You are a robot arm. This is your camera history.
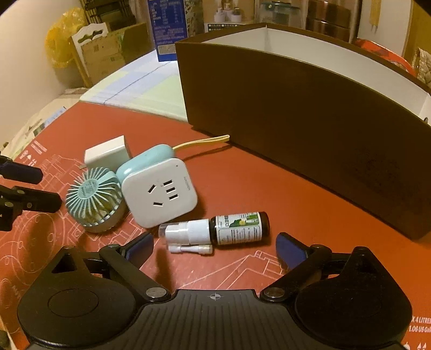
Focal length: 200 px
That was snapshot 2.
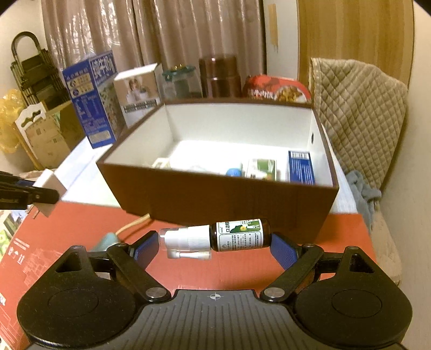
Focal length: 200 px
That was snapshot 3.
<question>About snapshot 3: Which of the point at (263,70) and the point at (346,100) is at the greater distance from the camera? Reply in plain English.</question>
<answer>Between the point at (263,70) and the point at (346,100), the greater distance from the camera belongs to the point at (263,70).</answer>
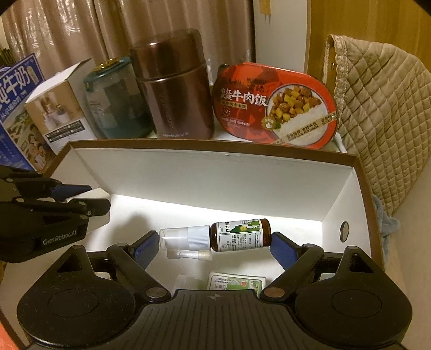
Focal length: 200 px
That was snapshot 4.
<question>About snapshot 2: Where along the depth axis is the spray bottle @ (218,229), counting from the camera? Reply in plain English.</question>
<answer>The estimated depth of the spray bottle @ (218,229) from the camera is 152 mm.</answer>
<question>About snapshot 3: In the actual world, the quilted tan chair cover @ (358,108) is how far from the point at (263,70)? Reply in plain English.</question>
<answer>The Euclidean distance from the quilted tan chair cover @ (358,108) to the point at (263,70) measures 914 mm.</answer>
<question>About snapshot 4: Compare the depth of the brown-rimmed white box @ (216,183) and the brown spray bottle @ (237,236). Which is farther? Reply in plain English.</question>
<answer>As for the brown-rimmed white box @ (216,183) and the brown spray bottle @ (237,236), the farther away is the brown-rimmed white box.</answer>
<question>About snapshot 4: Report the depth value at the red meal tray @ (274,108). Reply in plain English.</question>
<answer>Measured from the camera, the red meal tray @ (274,108) is 278 mm away.</answer>
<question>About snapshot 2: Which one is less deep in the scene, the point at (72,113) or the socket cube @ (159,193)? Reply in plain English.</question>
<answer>The point at (72,113) and the socket cube @ (159,193) differ in depth, and the closer of them is the socket cube @ (159,193).</answer>
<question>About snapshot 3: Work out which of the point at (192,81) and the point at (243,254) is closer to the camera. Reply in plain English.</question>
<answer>Between the point at (192,81) and the point at (243,254), the one that comes first in depth is the point at (243,254).</answer>
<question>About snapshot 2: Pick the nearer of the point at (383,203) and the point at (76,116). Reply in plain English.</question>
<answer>Between the point at (383,203) and the point at (76,116), the one closer to the camera is the point at (383,203).</answer>
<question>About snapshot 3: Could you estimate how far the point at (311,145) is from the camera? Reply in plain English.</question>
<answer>The estimated depth of the point at (311,145) from the camera is 363 mm.</answer>
